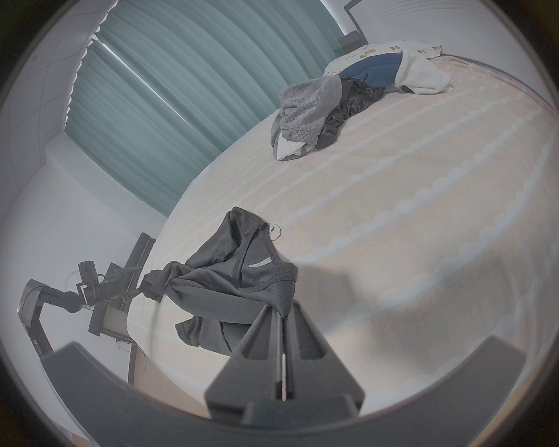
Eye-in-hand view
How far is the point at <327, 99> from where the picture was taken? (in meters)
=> That's 0.258m.
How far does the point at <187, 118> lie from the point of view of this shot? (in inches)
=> Around 47.6in.
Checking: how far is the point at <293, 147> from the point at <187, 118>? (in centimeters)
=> About 161.7cm apart.
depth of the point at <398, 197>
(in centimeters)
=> 14.3cm.
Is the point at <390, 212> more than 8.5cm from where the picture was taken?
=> Yep
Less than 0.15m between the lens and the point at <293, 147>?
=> Nope
